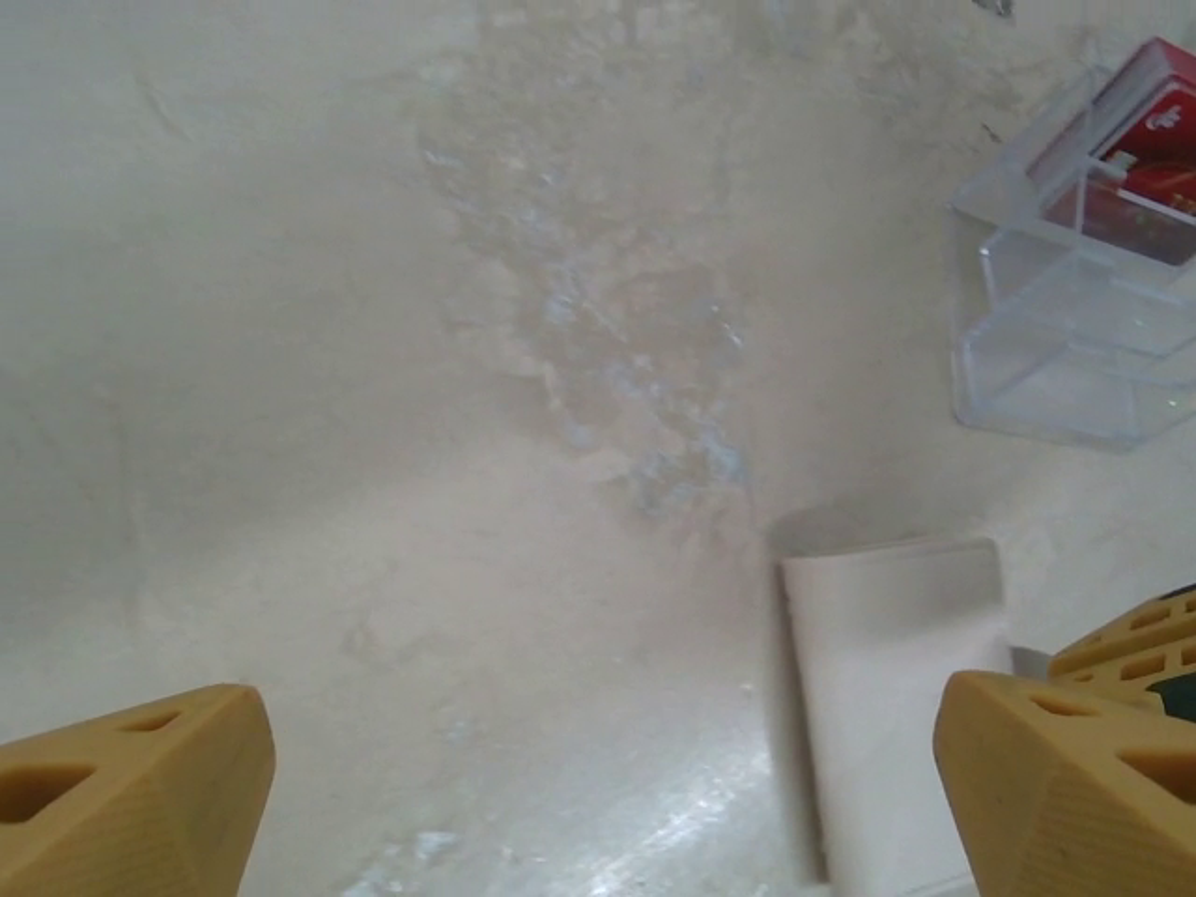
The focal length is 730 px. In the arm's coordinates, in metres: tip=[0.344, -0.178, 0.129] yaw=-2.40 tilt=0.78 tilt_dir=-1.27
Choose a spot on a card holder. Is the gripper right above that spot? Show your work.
Card holder: pixel (1056, 309)
Going straight down, the gripper lands at: (433, 659)
Offset right in the image ≈ 0.266 m
Offset up in the image ≈ 0.144 m
Image right, in the arm's axes = (cos(yaw), sin(yaw)) = (cos(-2.40), sin(-2.40)) = (-0.737, -0.675)
Image up, in the arm's axes = (-sin(yaw), cos(yaw)) = (0.675, -0.737)
Move = offset right · image right + offset up · image up = 0.266 · (-0.737, -0.675) + 0.144 · (0.675, -0.737) = (-0.099, -0.286) m
Goal = tip + move = (0.344, -0.178) + (-0.099, -0.286) = (0.245, -0.464) m
Distance to move = √((-0.099)² + (-0.286)²) = 0.303 m
Lined up (within 0.02 m)? 0.303 ≥ 0.02, so no
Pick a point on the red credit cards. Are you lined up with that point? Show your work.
Red credit cards: pixel (1153, 187)
Going straight down, the gripper lands at: (433, 659)
Offset right in the image ≈ 0.248 m
Offset up in the image ≈ 0.167 m
Image right, in the arm's axes = (cos(yaw), sin(yaw)) = (cos(-2.40), sin(-2.40)) = (-0.737, -0.675)
Image up, in the arm's axes = (-sin(yaw), cos(yaw)) = (0.675, -0.737)
Move = offset right · image right + offset up · image up = 0.248 · (-0.737, -0.675) + 0.167 · (0.675, -0.737) = (-0.070, -0.290) m
Goal = tip + move = (0.344, -0.178) + (-0.070, -0.290) = (0.274, -0.468) m
Distance to move = √((-0.070)² + (-0.290)²) = 0.298 m
Lined up (within 0.02 m)? 0.298 ≥ 0.02, so no
